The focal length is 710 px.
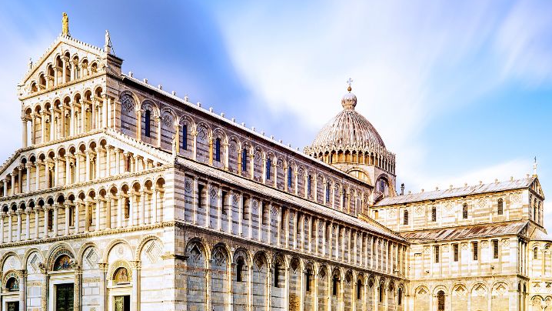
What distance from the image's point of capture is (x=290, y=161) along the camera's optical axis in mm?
66939

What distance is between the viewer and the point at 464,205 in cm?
7464

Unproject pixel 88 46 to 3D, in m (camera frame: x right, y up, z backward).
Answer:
(-12.94, 7.48, -49.57)

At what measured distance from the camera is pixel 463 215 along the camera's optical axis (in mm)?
74547

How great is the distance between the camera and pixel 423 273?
71.9m

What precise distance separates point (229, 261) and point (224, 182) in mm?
5251

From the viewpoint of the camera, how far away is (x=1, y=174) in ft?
176

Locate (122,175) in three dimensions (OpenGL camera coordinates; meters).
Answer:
(-9.80, -1.31, -45.70)

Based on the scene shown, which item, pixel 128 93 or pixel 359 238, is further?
pixel 359 238

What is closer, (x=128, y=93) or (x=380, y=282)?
(x=128, y=93)

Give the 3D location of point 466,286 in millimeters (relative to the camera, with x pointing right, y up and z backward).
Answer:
(18653, -12851, -69104)

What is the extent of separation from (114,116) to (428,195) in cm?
4168

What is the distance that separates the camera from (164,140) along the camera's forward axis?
51812 mm

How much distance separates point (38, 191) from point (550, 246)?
48324 mm

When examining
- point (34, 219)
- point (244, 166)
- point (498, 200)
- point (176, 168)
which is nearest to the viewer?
point (176, 168)

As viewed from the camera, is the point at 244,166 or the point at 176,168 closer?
the point at 176,168

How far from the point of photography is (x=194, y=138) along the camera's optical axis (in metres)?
54.4

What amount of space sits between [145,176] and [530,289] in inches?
1675

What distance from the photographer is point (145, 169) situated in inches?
1764

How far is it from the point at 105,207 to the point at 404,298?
119 ft

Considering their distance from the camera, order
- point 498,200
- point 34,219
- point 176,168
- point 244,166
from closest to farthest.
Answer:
point 176,168 < point 34,219 < point 244,166 < point 498,200

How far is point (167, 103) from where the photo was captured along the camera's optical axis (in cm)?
5252

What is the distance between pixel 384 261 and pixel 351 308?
30.0ft
